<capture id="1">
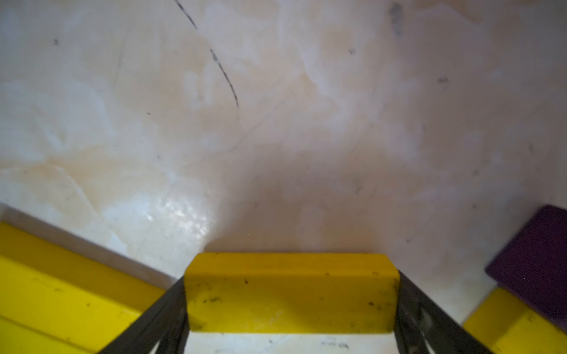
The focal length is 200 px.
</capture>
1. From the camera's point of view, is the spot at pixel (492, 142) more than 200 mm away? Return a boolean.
false
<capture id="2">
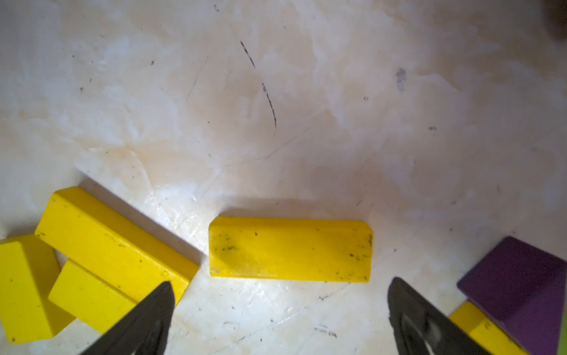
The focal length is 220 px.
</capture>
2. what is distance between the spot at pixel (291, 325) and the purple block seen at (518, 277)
128 mm
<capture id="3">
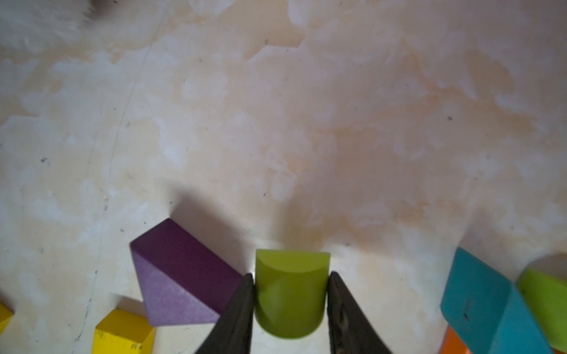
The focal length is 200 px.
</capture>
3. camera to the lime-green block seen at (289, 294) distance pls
86 mm
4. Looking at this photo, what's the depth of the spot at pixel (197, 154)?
114 mm
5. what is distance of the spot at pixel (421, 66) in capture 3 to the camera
103 mm
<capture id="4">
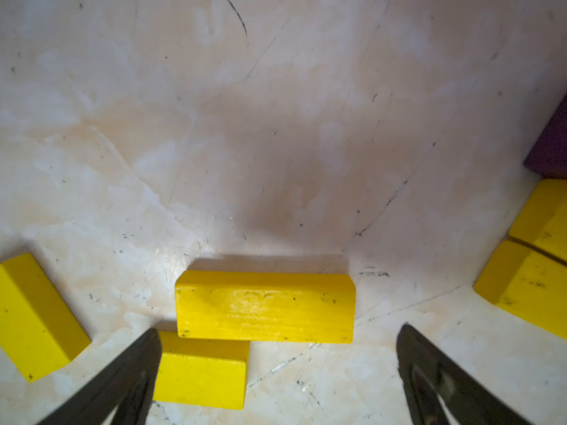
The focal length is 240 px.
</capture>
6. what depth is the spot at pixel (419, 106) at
120 mm
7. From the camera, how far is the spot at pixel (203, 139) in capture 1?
91 mm
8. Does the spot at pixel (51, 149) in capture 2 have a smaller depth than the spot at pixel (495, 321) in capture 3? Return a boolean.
false
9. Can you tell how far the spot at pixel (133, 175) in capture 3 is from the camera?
117 mm
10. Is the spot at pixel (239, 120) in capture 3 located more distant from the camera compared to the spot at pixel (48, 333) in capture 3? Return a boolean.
false
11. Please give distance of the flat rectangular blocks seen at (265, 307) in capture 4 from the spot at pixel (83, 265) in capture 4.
105 mm
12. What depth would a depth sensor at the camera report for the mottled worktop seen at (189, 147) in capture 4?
120 mm
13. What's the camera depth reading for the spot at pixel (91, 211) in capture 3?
122 mm
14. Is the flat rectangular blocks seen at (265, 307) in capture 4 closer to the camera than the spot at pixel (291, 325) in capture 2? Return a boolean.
true
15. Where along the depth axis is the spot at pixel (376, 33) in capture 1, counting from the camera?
85 mm
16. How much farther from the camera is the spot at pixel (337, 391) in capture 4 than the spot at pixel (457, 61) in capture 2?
21 mm
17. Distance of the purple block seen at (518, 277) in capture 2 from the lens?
120 mm
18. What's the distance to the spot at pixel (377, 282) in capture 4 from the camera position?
136 mm
